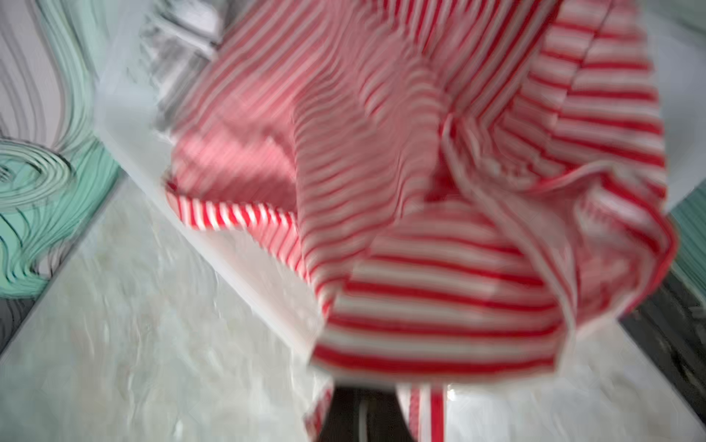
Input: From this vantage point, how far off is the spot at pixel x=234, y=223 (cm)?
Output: 19.9 cm
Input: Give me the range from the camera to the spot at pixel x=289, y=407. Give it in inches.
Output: 12.0 in
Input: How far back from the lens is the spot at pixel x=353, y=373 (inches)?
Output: 3.0 in
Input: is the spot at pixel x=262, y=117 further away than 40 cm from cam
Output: no
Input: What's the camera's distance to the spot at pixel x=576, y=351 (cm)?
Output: 23.0 cm
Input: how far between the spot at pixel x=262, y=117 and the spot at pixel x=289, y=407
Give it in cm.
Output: 31.3 cm
